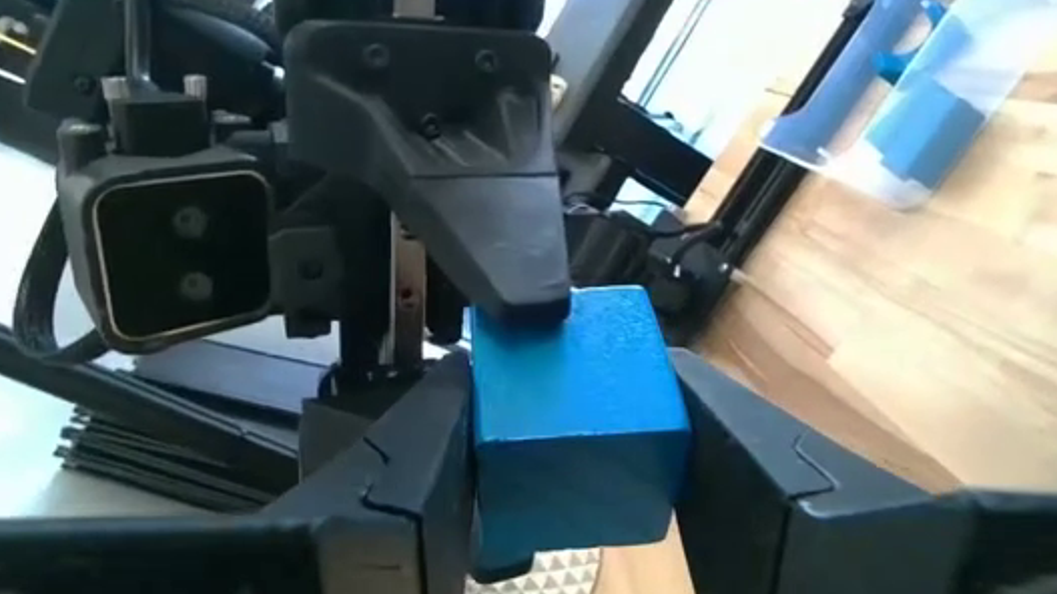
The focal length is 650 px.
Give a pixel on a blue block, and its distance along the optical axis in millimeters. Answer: <576, 410>, 88 mm
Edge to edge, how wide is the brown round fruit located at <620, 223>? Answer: Brown round fruit not visible.
